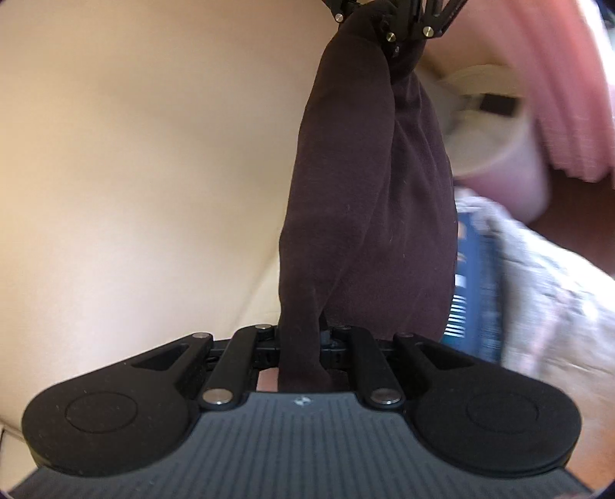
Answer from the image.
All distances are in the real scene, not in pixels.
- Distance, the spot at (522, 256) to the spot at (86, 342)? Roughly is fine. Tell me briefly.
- I get 1.27 metres.
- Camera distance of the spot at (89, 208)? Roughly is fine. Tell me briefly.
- Roughly 0.65 metres.
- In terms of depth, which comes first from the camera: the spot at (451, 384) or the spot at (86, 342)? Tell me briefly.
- It's the spot at (451, 384).
